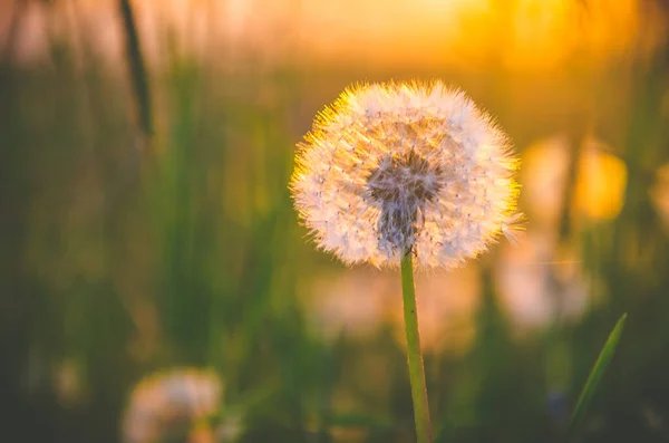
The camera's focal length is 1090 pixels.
> What's the distance from my viewpoint to the dandelion center?
21.4cm
> What distance is the white dandelion puff seen at 406,175 from the camera at?
21.5cm
> Checking: how far is pixel 364,253 from my camera right now?
21.2cm
